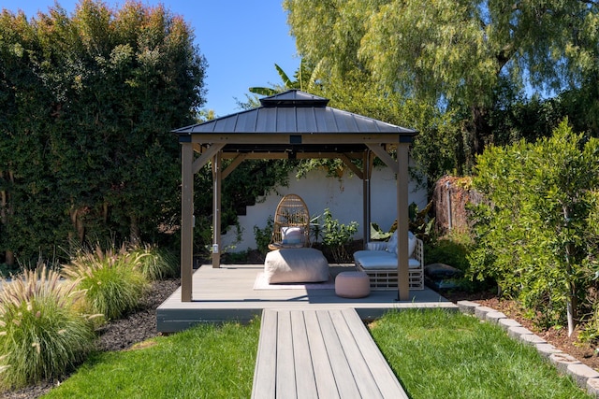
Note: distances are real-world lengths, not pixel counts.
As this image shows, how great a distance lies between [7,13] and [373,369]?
9081 millimetres

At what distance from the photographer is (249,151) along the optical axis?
8664 millimetres

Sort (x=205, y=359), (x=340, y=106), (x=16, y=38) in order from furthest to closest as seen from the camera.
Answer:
1. (x=340, y=106)
2. (x=16, y=38)
3. (x=205, y=359)

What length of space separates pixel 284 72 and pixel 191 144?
12495 millimetres

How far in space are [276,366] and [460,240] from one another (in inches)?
220

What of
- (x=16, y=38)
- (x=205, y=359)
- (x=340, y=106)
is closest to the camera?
(x=205, y=359)

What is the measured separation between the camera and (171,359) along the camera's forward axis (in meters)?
4.29

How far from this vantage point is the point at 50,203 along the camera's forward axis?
8.90 meters

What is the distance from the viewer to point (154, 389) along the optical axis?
363 centimetres

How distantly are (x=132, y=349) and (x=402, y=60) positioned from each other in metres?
7.86

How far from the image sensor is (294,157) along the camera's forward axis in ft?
28.5

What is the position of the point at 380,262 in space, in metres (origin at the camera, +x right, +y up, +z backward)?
(1.10, -0.85, -6.29)

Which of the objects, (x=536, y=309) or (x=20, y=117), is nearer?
(x=536, y=309)

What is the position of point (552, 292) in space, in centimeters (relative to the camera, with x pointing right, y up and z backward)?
(234, -86, -429)

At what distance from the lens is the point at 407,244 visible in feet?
18.8

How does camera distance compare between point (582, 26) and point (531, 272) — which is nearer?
point (531, 272)

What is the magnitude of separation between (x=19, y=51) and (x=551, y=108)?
11.1 m

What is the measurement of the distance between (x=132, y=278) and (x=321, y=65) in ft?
29.5

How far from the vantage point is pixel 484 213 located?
5.68 m

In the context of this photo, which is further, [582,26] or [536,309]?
[582,26]

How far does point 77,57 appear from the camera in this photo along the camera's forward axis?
8.68m

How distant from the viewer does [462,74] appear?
930cm

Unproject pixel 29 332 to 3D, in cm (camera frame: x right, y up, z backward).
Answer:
(-246, -121, -423)
